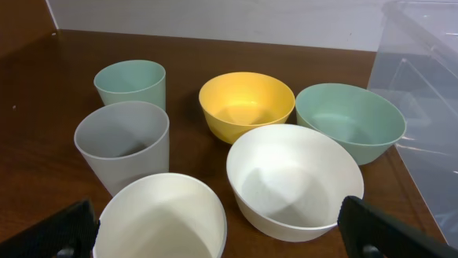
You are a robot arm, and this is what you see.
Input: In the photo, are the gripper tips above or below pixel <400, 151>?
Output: The gripper tips appear below pixel <400, 151> in the photo.
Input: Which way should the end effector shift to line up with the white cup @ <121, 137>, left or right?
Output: Left, judging by the image.
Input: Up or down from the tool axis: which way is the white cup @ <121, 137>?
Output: Go down.
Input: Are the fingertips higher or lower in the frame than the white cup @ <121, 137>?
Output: In the frame, the fingertips appear lower than the white cup @ <121, 137>.
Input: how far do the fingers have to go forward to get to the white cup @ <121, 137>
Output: The white cup @ <121, 137>: 0.155 m.
